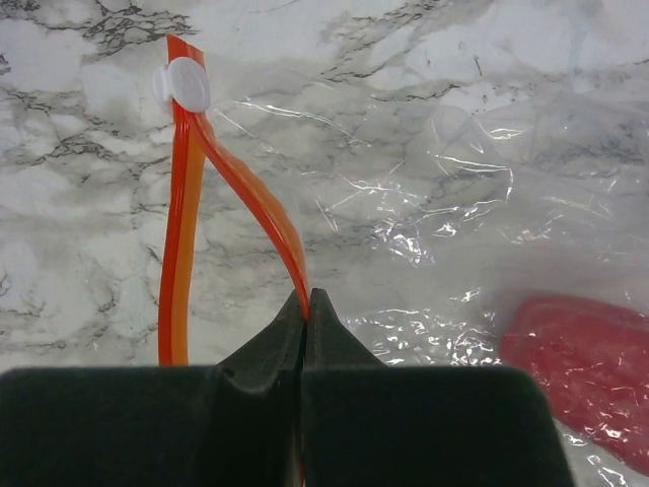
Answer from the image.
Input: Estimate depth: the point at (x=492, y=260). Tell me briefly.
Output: 9.0 inches from the camera.
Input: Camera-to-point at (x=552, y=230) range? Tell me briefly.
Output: Around 8.8 inches.
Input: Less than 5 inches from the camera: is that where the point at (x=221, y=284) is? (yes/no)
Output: No.
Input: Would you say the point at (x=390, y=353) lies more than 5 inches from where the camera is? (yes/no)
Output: Yes.
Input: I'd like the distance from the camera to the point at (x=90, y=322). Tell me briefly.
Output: Looks like 10.5 inches.
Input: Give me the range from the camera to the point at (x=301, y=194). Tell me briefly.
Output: Somewhere near 9.3 inches.
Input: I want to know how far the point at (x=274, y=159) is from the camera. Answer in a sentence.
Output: It's roughly 9.2 inches from the lens.
